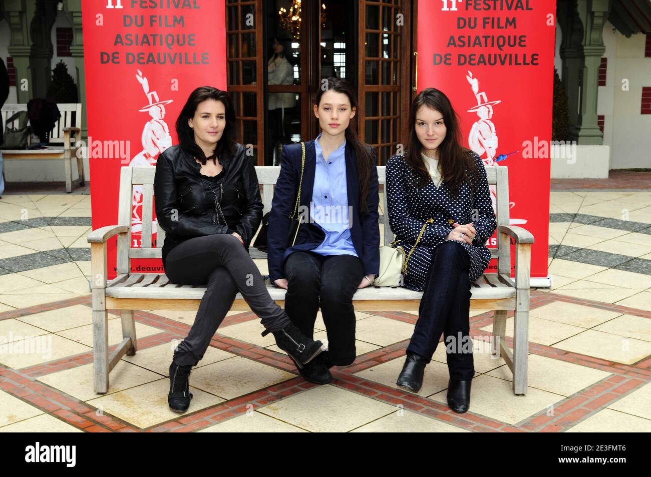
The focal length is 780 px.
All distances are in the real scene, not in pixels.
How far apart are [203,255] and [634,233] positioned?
5.11 meters

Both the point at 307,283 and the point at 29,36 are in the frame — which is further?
the point at 29,36

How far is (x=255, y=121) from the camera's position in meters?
7.98

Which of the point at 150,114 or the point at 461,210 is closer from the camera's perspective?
the point at 461,210

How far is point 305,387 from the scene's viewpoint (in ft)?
12.2

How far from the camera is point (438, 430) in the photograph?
10.5 ft

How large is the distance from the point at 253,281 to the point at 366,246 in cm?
62

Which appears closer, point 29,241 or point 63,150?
point 29,241

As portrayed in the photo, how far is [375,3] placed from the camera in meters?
8.05

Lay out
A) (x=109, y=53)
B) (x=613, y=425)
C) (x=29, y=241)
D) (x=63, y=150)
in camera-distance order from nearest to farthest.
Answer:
1. (x=613, y=425)
2. (x=109, y=53)
3. (x=29, y=241)
4. (x=63, y=150)

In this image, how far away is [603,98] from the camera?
1225 centimetres

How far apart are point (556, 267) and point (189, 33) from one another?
10.8ft

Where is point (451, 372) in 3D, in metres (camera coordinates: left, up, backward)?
(-0.56, -0.60, -3.48)

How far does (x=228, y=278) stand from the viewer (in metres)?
3.50

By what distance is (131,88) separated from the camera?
5172 millimetres

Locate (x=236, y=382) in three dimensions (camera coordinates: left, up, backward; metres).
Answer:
(0.43, -0.70, -3.80)

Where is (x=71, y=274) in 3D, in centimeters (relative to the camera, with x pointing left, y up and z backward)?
(192, -27, -591)

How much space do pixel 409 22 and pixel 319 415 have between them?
6.34 metres

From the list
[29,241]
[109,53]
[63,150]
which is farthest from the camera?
[63,150]

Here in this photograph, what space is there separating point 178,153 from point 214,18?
169 cm

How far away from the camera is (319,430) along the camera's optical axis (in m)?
3.22

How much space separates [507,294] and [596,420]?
660mm

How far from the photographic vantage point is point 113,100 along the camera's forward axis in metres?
5.19
